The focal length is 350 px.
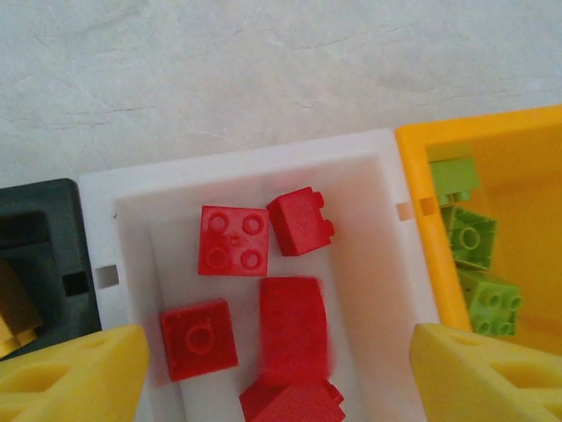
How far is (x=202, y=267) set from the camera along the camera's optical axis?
15.4cm

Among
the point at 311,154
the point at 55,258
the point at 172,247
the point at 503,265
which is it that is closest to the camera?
the point at 55,258

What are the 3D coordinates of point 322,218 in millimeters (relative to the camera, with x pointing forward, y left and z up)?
(197, -27, -4)

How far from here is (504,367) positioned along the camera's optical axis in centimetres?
6.9

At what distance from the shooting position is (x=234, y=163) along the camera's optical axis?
0.411ft

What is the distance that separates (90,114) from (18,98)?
3.7 cm

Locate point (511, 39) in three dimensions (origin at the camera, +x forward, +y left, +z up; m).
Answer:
(0.263, -0.181, 0.133)

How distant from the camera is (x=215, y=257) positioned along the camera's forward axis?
156mm

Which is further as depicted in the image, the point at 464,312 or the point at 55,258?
the point at 464,312

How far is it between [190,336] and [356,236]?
0.304ft

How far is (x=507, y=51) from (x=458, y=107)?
0.069 meters

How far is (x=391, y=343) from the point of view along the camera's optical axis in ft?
0.504

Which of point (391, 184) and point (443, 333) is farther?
point (391, 184)

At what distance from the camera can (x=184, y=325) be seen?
16.4 centimetres

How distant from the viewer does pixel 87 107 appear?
19.1cm

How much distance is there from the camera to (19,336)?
149mm

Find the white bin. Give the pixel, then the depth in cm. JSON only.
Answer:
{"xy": [238, 162], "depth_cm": 12.6}

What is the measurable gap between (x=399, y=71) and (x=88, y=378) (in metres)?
0.247

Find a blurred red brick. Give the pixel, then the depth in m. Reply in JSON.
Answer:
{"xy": [294, 330], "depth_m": 0.156}
